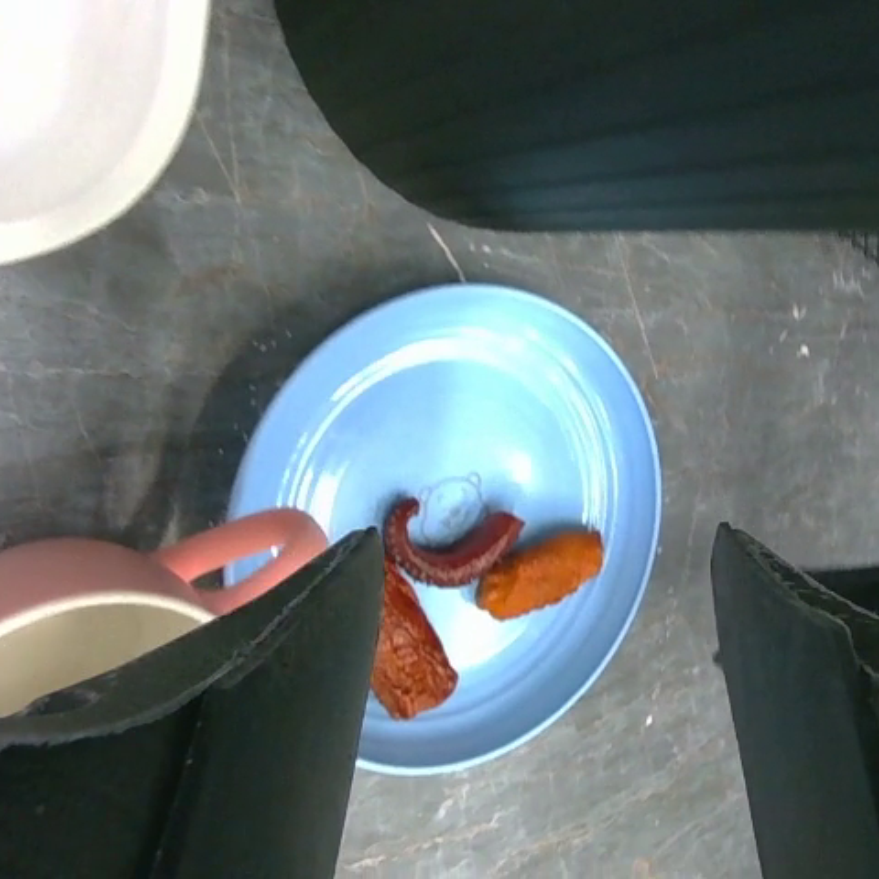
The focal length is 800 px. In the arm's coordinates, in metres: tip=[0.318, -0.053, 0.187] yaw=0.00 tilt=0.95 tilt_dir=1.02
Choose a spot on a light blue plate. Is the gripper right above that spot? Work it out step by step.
Light blue plate: at (462, 403)
Spot straight below the gripper: (288, 454)
Gap right in the picture ≈ 0.079 m
Gap up in the picture ≈ 0.014 m
Picture right, in the arm's axes = (cos(yaw), sin(yaw)) = (cos(0.00), sin(0.00)) = (1.000, 0.000)
Picture up, in the arm's axes = (-sin(yaw), cos(yaw)) = (0.000, 1.000)
Move = gap right * picture right + gap up * picture up = 0.079 * (1.000, 0.000) + 0.014 * (0.000, 1.000) = (0.079, 0.014) m
Goal = tip + move = (0.318, -0.053) + (0.079, 0.014) = (0.397, -0.039) m
Length of the move = sqrt(0.079^2 + 0.014^2) = 0.080 m
Lined up (within 0.02 m)? 0.080 >= 0.02, so no
